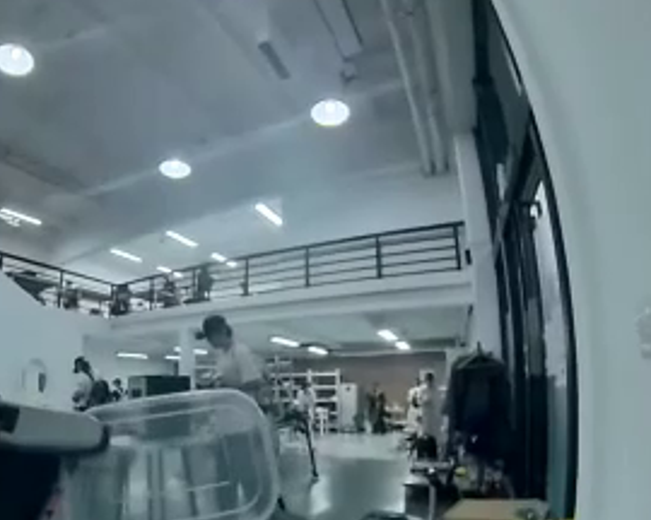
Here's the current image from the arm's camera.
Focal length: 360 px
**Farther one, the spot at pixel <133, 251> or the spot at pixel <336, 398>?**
the spot at pixel <133, 251>

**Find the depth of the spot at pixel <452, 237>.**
about 5.97 metres

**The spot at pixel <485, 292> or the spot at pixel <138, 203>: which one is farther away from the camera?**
the spot at pixel <138, 203>

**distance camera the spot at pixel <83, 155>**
about 5.76 metres

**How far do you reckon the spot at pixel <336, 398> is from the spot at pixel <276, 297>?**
about 2.14 metres

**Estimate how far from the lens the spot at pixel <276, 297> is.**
about 6.21 metres

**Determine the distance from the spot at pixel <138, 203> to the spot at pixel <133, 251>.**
about 1.10 metres

